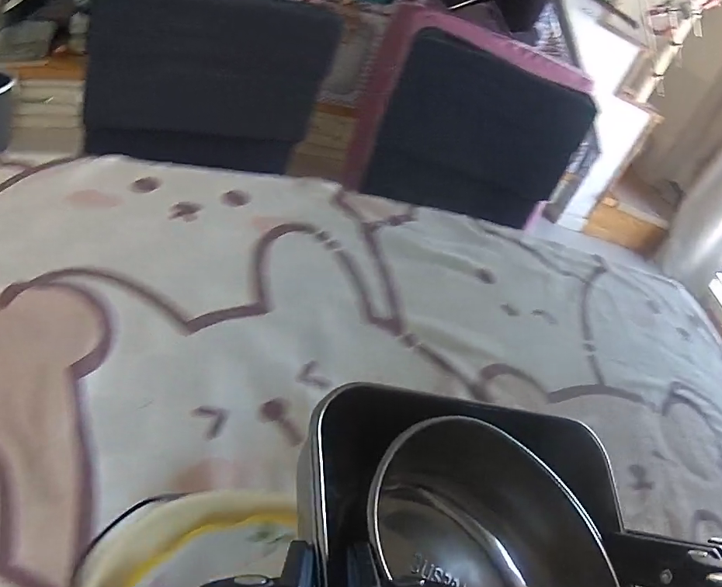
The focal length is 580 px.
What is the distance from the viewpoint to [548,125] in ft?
3.50

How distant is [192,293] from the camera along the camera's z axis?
17.40 inches

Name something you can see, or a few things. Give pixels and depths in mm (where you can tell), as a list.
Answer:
- cream plate (186, 521): 245 mm
- round steel bowl (489, 521): 190 mm
- dark square pan (512, 419)
- worktop (178, 288): 442 mm

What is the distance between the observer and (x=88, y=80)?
80.5cm

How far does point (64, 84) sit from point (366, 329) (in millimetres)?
1871

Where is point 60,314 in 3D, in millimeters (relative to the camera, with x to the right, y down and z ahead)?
(-218, 7, 384)

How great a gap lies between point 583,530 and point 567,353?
0.39 metres

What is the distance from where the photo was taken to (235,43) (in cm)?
84.5

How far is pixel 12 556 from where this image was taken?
251 mm

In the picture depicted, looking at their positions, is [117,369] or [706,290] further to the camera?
[706,290]

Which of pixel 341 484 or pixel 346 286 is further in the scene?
pixel 346 286

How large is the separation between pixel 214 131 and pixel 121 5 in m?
0.28

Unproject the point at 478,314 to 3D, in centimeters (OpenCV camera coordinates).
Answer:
(11.2, 1.8, 54.6)

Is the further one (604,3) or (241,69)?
(604,3)

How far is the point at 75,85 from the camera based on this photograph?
1812 mm

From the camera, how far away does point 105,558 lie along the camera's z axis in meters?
0.22

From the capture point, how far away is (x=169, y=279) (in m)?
0.45

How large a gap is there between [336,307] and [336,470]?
1.039 feet
